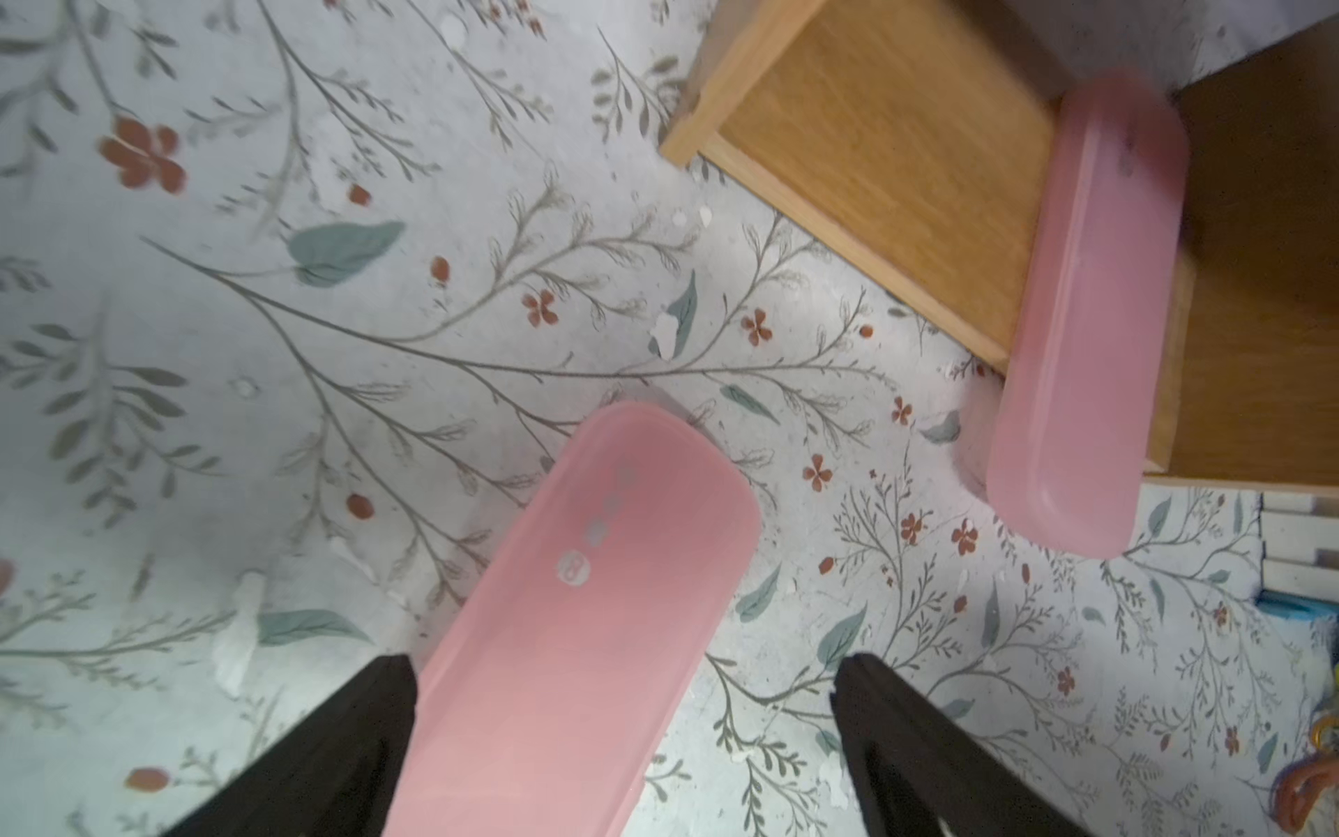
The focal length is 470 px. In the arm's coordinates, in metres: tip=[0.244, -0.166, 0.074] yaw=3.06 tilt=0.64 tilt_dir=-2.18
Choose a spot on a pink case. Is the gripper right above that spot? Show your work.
Pink case: pixel (560, 669)
Spot straight below the gripper: (573, 596)
Offset right in the image ≈ -0.003 m
Offset up in the image ≈ -0.021 m
Image right, in the arm's axes = (cos(yaw), sin(yaw)) = (cos(3.06), sin(3.06)) = (-0.997, 0.082)
Image up, in the arm's axes = (-sin(yaw), cos(yaw)) = (-0.082, -0.997)
Move = offset right × image right + offset up × image up = -0.003 × (-0.997, 0.082) + (-0.021) × (-0.082, -0.997) = (0.005, 0.021) m
Target = tip + move = (0.244, -0.166) + (0.005, 0.021) = (0.249, -0.145) m
Length of the move = √(0.005² + 0.021²) = 0.022 m
Lined up (within 0.02 m)? 0.022 ≥ 0.02, so no
